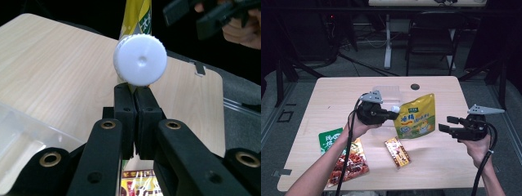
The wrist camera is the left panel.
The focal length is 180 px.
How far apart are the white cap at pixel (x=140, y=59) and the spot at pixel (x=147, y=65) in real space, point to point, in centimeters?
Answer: 0.4 centimeters
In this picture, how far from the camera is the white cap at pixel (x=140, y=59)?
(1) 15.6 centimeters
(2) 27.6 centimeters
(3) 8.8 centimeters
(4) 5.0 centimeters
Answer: (3)
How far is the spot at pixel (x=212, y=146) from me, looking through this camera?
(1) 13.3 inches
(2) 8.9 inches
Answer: (1)
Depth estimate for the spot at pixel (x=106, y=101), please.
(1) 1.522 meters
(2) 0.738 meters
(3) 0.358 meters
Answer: (3)
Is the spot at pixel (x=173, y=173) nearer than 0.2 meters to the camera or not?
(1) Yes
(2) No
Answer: (1)
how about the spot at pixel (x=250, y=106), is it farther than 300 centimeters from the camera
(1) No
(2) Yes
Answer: (1)
